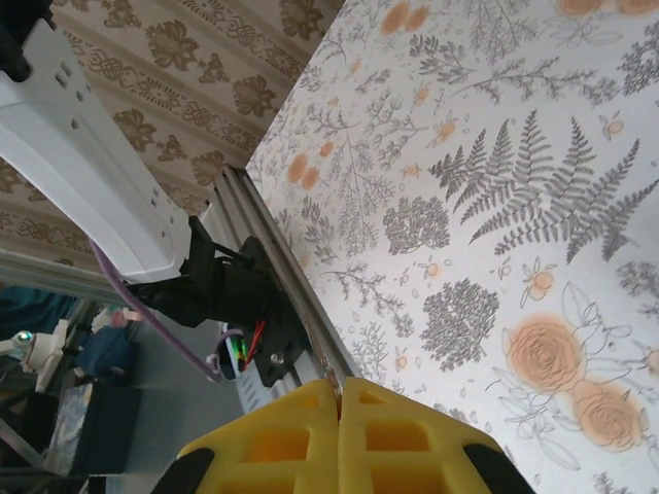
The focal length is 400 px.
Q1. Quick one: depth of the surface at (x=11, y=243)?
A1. About 60.6 cm.

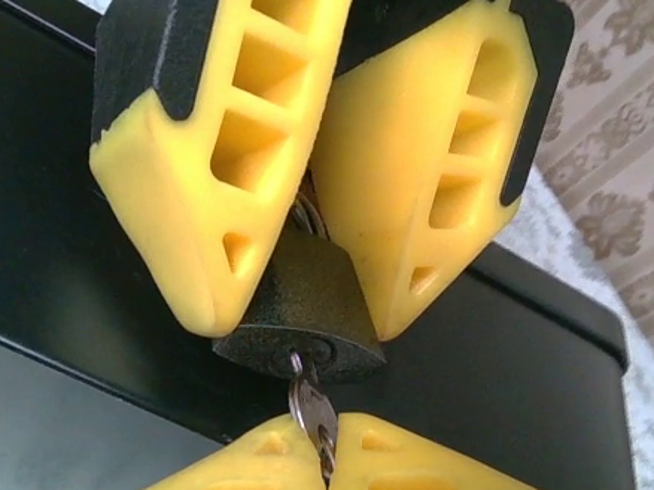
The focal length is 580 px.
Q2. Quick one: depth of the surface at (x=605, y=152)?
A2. About 56.3 cm.

